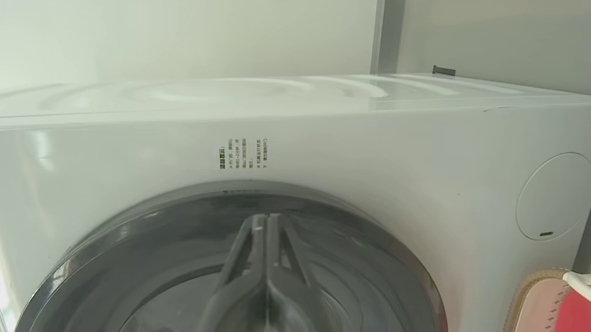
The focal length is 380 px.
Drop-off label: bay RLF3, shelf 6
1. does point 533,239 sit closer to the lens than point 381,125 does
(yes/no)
no
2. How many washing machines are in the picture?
There is one washing machine.
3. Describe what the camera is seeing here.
The camera looks at the upper front of a white appliance with a big dark round door, like a front-loading washing machine, with a pale wall behind it. Dark gripper fingers reach up from the bottom edge in front of the door. Something pink and red is partly visible in the lower right corner.
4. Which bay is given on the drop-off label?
The bay is RLF3.
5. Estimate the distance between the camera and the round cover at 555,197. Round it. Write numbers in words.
forty-six centimetres
